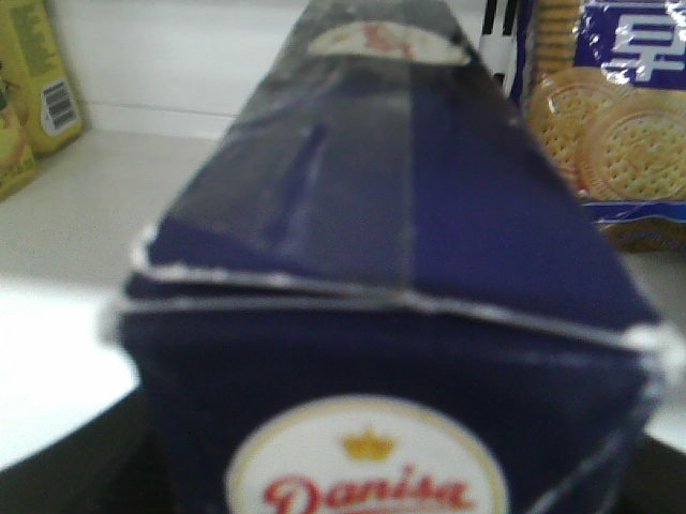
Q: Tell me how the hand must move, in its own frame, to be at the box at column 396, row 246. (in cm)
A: Right by 0.5 cm, up by 5.2 cm, back by 5.2 cm.
